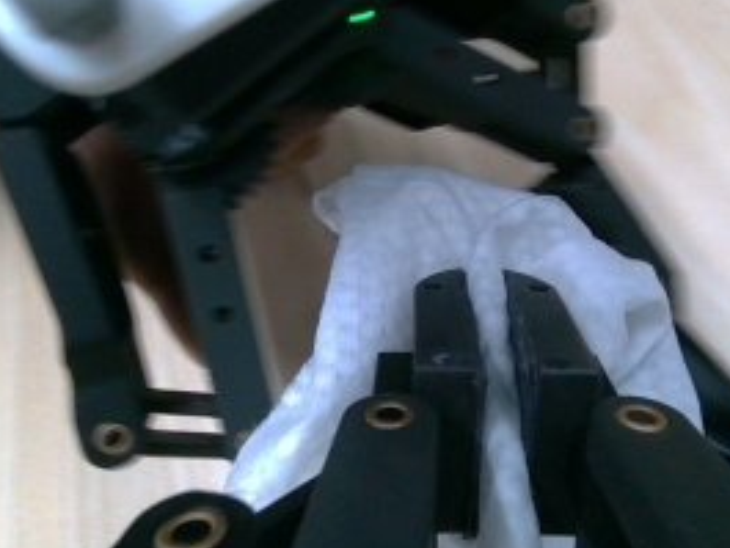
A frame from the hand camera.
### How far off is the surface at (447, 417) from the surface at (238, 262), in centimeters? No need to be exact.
~5 cm

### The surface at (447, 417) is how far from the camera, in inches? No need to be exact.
It's 3 in away.

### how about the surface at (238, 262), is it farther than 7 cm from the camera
yes

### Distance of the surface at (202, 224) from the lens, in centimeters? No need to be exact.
10 cm, roughly.

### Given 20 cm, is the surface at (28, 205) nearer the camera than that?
yes

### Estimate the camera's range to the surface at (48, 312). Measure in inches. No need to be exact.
Looks like 8 in.

